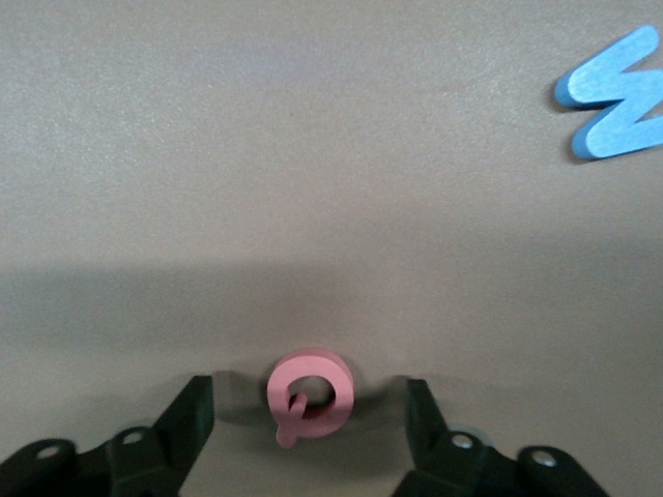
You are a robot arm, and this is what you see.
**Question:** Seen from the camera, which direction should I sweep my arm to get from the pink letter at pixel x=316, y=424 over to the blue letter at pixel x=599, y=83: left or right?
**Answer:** Right

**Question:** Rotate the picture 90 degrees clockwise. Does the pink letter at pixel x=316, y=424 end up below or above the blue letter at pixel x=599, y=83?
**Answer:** Above

